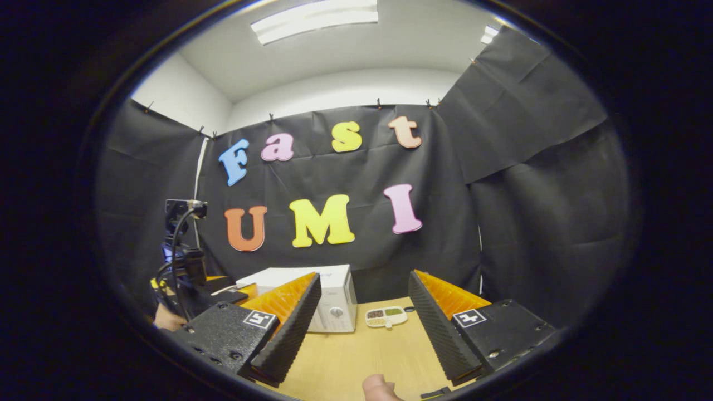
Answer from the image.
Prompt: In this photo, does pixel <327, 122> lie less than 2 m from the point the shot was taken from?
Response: Yes.

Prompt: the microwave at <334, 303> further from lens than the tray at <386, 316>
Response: No.

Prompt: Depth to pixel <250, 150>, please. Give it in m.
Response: Around 1.043 m.

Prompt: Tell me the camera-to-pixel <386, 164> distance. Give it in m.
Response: Around 1.025 m.

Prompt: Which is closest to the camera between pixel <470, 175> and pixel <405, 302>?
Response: Pixel <405, 302>.

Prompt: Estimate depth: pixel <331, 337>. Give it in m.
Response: Around 0.460 m.

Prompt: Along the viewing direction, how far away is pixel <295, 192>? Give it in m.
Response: Around 1.038 m.

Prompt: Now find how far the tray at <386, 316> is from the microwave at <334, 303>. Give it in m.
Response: Around 0.263 m.

